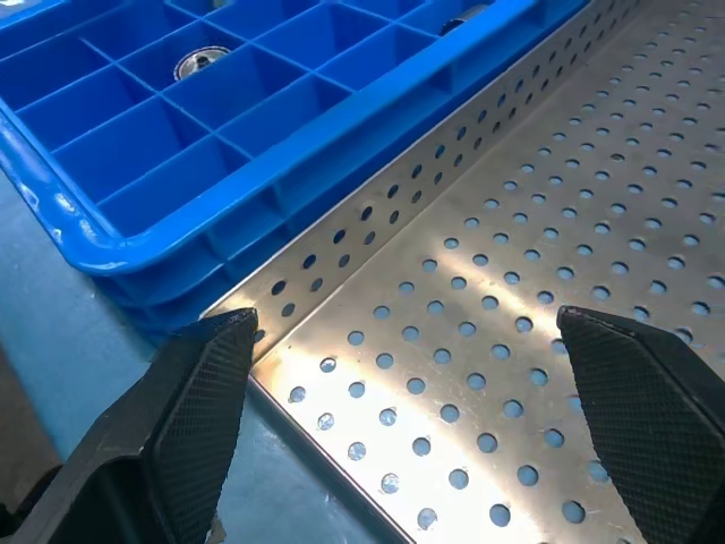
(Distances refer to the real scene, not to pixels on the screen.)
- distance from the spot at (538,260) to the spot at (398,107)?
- 0.092 metres
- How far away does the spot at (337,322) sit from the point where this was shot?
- 0.192 metres
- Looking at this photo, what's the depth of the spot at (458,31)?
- 0.203 metres
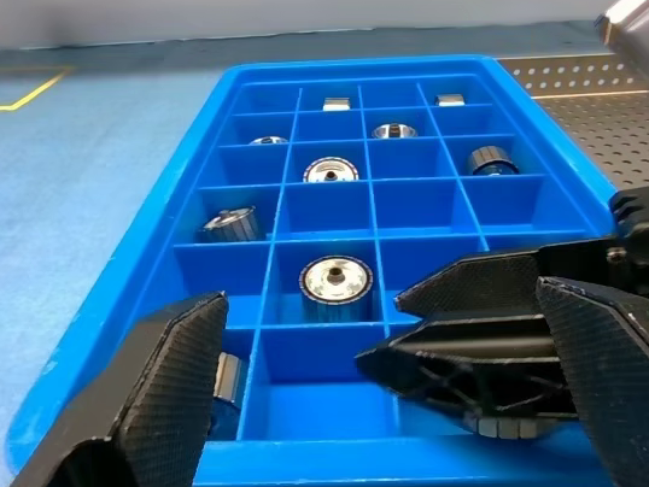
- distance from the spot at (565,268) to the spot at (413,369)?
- 0.061 metres
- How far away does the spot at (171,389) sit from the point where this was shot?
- 0.075 metres
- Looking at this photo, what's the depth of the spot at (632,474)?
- 0.071 metres
